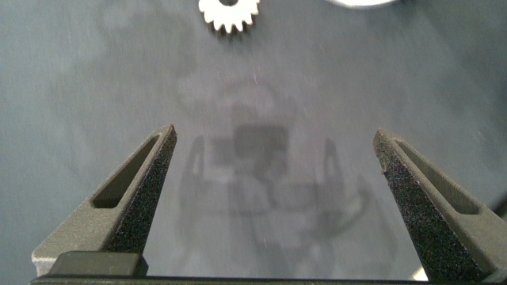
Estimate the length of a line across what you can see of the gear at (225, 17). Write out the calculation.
Real span ≈ 3.4 cm
Edges: (203, 17), (252, 17)
Apparent span = 252 − 203 = 49 px
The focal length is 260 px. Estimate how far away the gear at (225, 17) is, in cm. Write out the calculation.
Distance from the camera = focal length × real span ÷ apparent span = 260 × 3.4 ÷ 49 = 18.0 cm
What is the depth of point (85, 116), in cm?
19.7
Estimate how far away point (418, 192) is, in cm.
8.9
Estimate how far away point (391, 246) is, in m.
0.22
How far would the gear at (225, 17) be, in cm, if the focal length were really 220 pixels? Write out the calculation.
Distance from the camera = focal length × real span ÷ apparent span = 220 × 3.4 ÷ 49 = 15.3 cm
